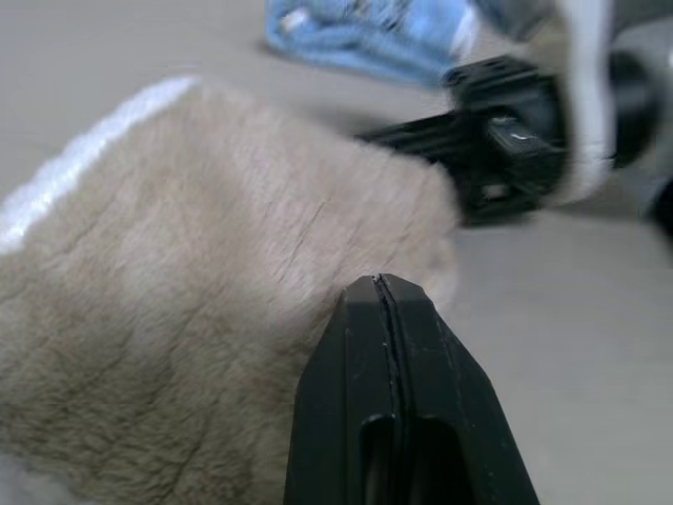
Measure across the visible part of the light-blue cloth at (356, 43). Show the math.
True span ≈ 15.5 cm
Edge pixels: (265, 43), (472, 43)
Apparent span = 472 - 265 = 207 px
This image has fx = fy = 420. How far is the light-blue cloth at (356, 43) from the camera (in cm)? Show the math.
Depth = focal length · true span / apparent span = 420 · 15.5 / 207 = 31.4 cm
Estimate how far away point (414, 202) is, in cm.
14.4
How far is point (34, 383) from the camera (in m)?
0.076
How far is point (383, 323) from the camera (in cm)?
7.4
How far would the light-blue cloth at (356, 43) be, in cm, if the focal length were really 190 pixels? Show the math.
Depth = focal length · true span / apparent span = 190 · 15.5 / 207 = 14.2 cm
